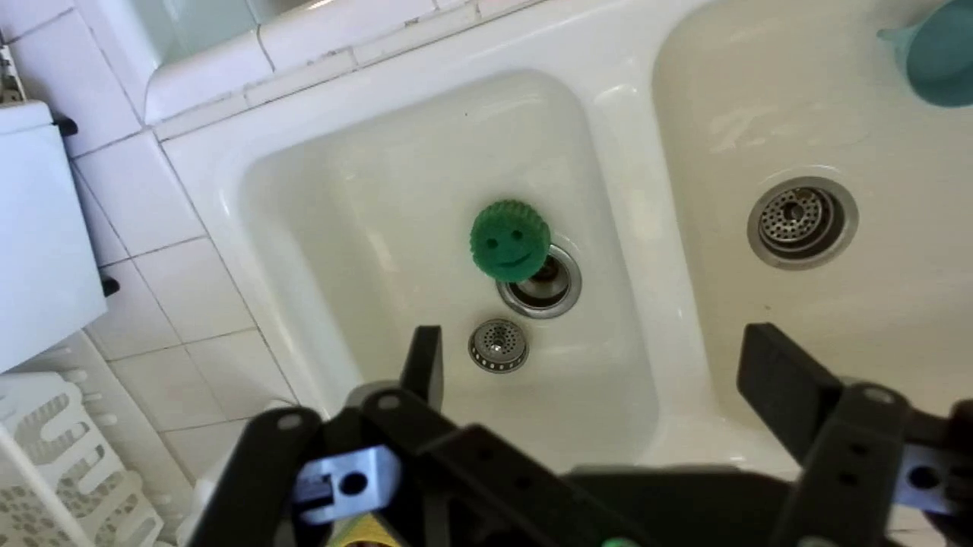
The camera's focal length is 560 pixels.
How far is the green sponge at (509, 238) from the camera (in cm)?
69.0
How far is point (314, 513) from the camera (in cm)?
11.1
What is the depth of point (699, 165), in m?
0.62
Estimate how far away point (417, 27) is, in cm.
43.4
